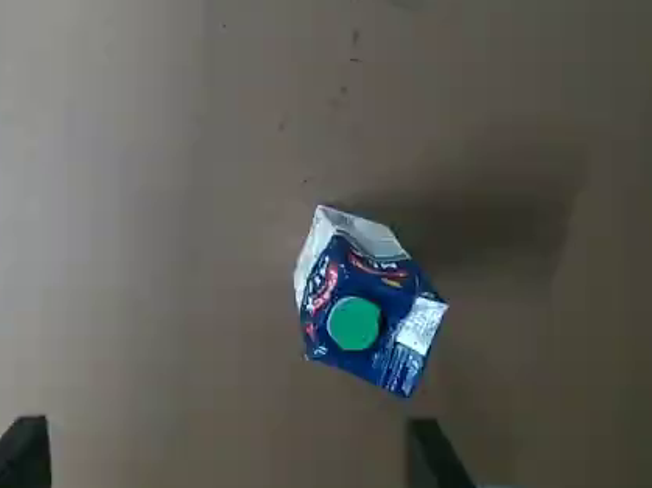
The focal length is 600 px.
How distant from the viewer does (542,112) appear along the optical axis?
0.57 m

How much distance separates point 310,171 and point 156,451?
0.32 m

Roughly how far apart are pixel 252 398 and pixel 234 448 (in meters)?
0.06

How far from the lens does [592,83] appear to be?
56.5 centimetres

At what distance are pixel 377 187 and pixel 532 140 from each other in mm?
149

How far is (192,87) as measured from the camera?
1.736ft

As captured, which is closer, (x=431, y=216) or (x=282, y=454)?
(x=431, y=216)

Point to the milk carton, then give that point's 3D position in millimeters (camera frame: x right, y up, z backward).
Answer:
[363,320], at (23, -48, -390)

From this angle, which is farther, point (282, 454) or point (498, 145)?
point (282, 454)

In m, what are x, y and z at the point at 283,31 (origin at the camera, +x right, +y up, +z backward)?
(-0.038, 0.190, -0.527)

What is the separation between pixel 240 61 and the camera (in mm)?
528

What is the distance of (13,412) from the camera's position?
57.9cm

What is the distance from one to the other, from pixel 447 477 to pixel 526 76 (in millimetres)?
509

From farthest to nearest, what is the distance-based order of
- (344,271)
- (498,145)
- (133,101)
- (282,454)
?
1. (282,454)
2. (498,145)
3. (133,101)
4. (344,271)

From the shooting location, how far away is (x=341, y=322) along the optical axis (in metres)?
0.39

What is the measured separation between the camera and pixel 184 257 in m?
0.56

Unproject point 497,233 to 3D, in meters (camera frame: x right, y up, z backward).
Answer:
(0.160, 0.010, -0.588)

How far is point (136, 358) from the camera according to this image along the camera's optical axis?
1.902 feet
